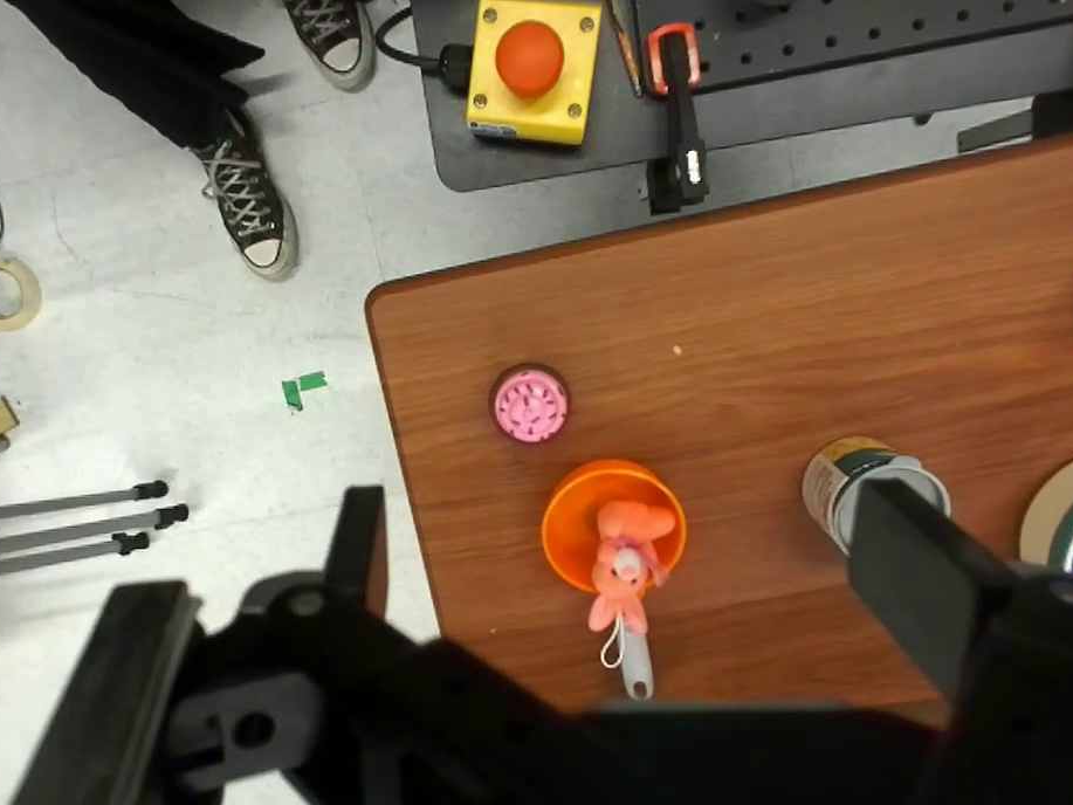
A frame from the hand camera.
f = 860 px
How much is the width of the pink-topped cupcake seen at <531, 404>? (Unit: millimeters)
That'd be about 47 millimeters.
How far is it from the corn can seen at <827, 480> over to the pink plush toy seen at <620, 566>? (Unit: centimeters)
About 13.4 centimeters.
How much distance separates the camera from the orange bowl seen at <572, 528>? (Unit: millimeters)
569 millimeters or so.
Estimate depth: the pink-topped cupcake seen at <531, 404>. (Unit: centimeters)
It's about 50.8 centimeters away.
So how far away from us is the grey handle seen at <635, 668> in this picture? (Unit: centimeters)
About 55.9 centimeters from the camera.
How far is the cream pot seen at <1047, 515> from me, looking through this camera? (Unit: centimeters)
It's about 52.0 centimeters away.
